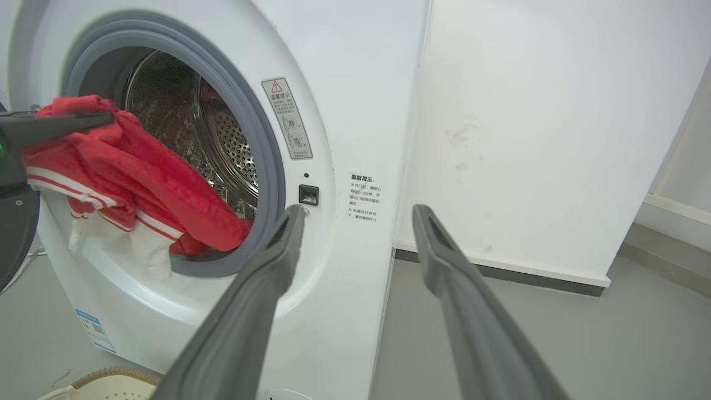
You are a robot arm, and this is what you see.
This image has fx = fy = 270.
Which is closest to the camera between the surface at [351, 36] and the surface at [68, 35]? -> It looks like the surface at [351, 36] is nearer.
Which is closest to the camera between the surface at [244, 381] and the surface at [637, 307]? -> It looks like the surface at [244, 381] is nearer.
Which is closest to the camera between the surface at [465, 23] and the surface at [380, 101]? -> It looks like the surface at [380, 101] is nearer.
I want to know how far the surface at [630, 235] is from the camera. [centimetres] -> 113.2 cm from the camera.
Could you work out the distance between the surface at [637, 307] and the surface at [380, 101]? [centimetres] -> About 116.0 cm apart.
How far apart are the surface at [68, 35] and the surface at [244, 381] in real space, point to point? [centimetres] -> It comes to 46.3 cm.
